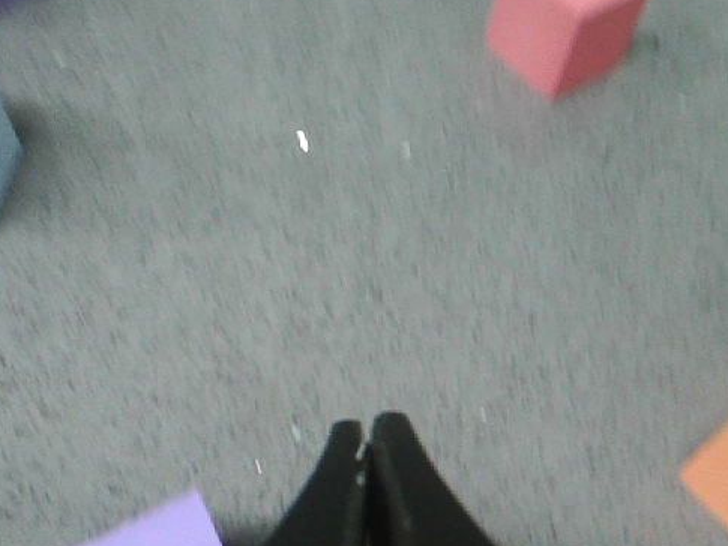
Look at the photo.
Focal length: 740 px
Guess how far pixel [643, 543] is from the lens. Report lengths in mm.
It's roughly 306mm from the lens.
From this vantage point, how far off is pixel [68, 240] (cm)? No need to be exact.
The depth is 37cm.
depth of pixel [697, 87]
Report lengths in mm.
It's roughly 473mm from the lens.
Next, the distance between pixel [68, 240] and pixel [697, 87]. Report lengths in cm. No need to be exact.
Close to 39cm.
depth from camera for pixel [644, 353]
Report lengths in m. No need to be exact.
It's about 0.36m away.
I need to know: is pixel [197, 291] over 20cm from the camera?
yep
